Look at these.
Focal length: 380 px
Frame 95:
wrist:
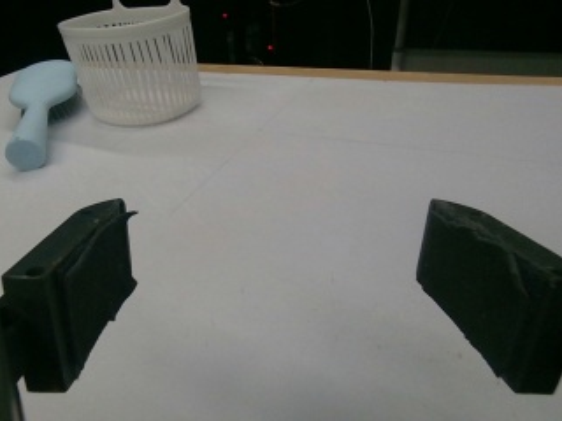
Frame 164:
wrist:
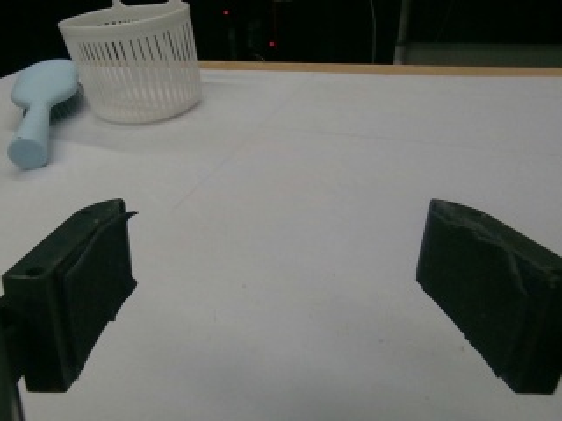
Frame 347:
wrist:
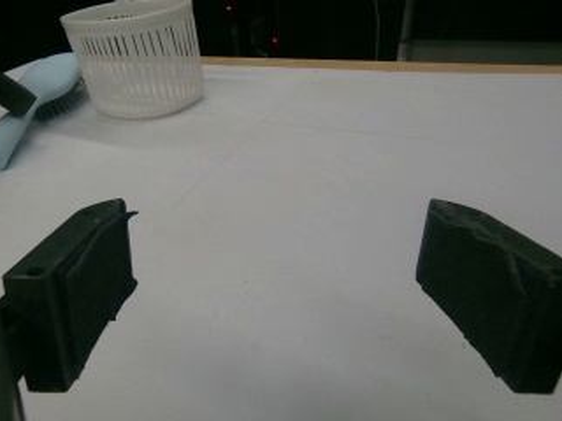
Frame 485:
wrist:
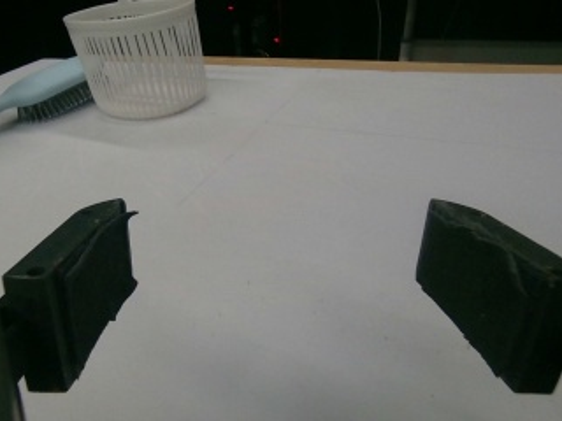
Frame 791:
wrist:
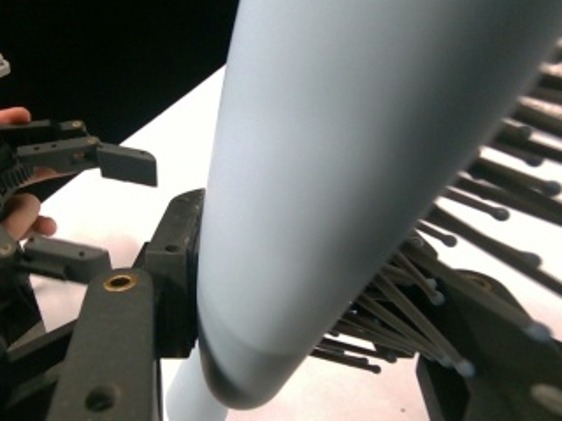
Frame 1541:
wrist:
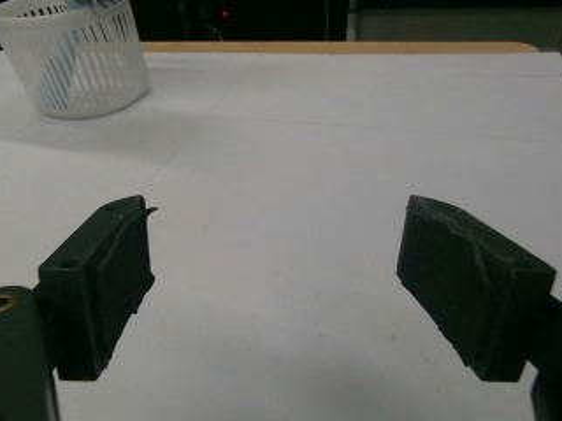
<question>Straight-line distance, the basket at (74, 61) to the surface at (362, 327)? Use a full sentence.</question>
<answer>The vector from the basket at (74, 61) to the surface at (362, 327) has a length of 30.9 centimeters.</answer>
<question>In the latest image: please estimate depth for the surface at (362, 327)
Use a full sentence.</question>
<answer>From the look of it, the surface at (362, 327) is 17.5 centimeters from the camera.</answer>
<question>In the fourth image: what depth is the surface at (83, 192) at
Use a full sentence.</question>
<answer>From where the picture was taken, the surface at (83, 192) is about 26.9 centimeters away.</answer>
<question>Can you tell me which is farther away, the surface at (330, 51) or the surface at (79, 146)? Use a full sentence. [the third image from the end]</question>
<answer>Depth comparison of the surface at (330, 51) and the surface at (79, 146): the farther is the surface at (330, 51).</answer>
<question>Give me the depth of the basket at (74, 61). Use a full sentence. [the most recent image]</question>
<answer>The basket at (74, 61) sits 31.0 centimeters from the camera.</answer>
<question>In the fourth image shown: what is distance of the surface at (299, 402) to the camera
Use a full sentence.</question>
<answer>From the look of it, the surface at (299, 402) is 14.4 centimeters from the camera.</answer>
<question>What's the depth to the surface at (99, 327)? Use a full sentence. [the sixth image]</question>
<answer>The image puts the surface at (99, 327) at a depth of 6.9 centimeters.</answer>
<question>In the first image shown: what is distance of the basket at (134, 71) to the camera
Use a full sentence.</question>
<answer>The basket at (134, 71) appears at a camera distance of 33.1 centimeters.</answer>
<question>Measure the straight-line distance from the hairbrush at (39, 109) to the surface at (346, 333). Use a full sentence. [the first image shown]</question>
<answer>Measured in 3D, the distance from the hairbrush at (39, 109) to the surface at (346, 333) is 35.3 centimeters.</answer>
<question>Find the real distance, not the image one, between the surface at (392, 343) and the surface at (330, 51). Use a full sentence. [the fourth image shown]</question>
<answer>A straight line from the surface at (392, 343) to the surface at (330, 51) would be 183.7 centimeters long.</answer>
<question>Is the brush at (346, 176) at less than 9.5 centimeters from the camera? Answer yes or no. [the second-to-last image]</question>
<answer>yes</answer>
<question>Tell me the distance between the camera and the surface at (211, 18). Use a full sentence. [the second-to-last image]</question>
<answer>The surface at (211, 18) has a depth from the camera of 118.7 centimeters.</answer>
